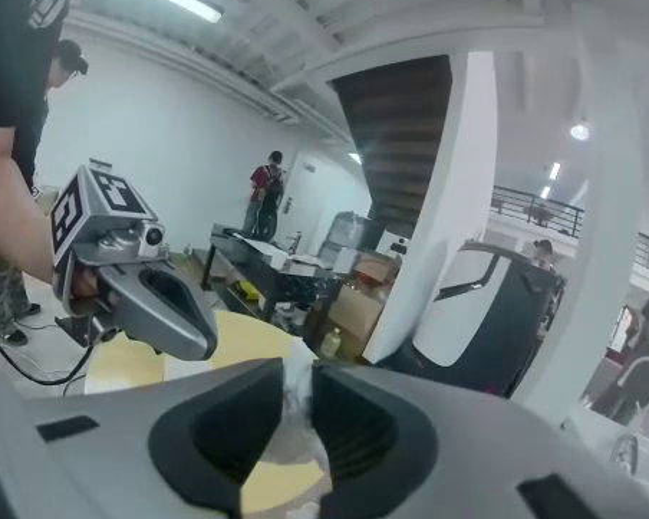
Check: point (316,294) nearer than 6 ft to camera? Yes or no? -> yes
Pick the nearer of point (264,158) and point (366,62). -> Pretty sure it's point (366,62).
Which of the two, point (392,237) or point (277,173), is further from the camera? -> Point (277,173) is further.
